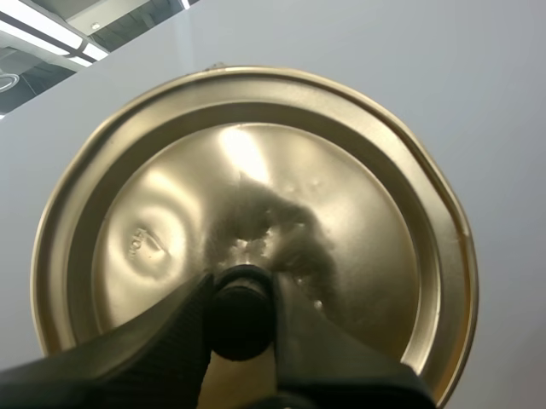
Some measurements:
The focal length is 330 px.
Estimate the distance that separates pixel <489, 309> and pixel <210, 18>. Answer in centimeters. Roughly is fine. Say it as you would aloud. -> Fifty centimetres
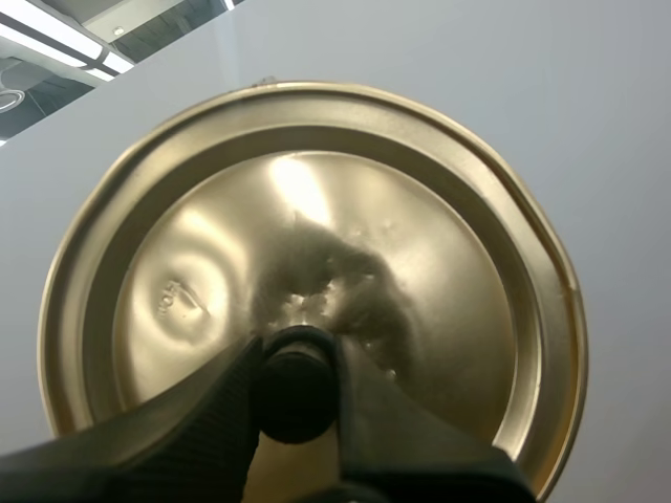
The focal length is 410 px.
Estimate the distance that separates the lid knob at <299, 393> and pixel <516, 62>. Answer in centimeters. Roughly is fine. Say it as you would aloud. -> Forty centimetres
